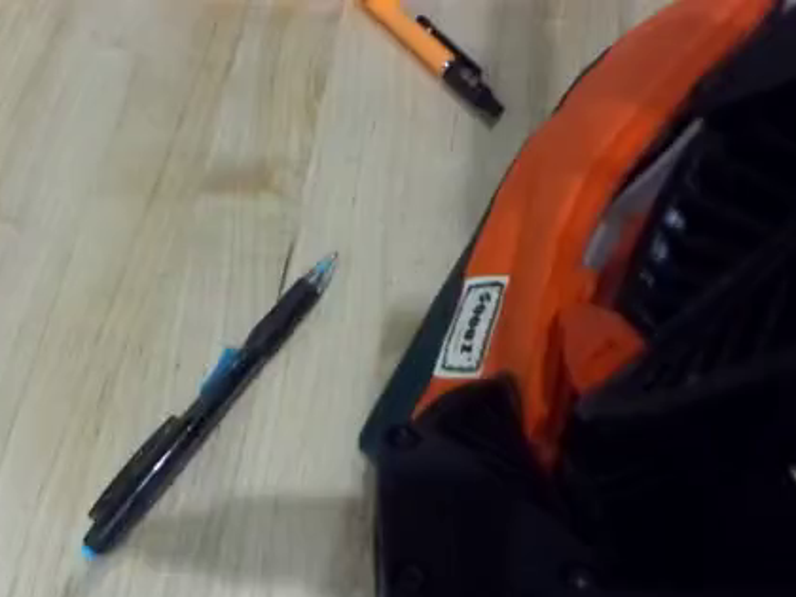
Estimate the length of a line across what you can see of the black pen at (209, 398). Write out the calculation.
True size ~ 14.4 cm
Edges: (83, 552), (329, 253)
Size in pixels = sqrt((329 - 83)**2 + (552 - 253)**2) = 387 px
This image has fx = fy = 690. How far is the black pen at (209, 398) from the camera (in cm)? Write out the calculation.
Depth = focal length * true size / size in pixels = 690 * 14.4 / 387 = 25.7 cm
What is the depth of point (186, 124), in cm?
31.4
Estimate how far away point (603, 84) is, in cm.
20.0
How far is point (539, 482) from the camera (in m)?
0.152
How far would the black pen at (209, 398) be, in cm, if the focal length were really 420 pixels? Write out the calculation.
Depth = focal length * true size / size in pixels = 420 * 14.4 / 387 = 15.6 cm
